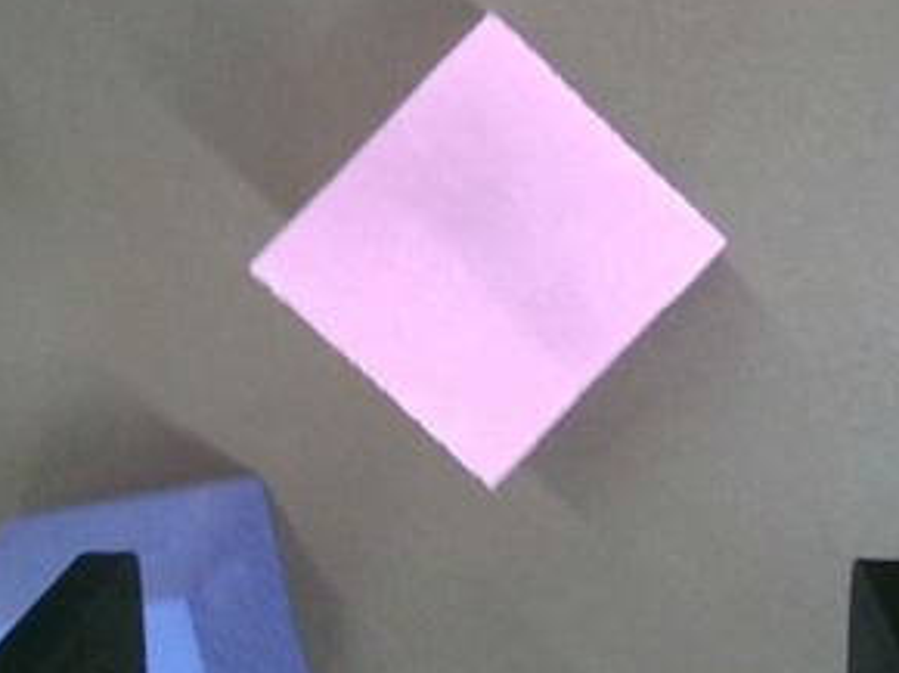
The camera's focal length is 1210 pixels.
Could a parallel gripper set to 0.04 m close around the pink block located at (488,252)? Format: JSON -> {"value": false}
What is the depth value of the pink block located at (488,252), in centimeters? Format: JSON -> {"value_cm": 21.5}
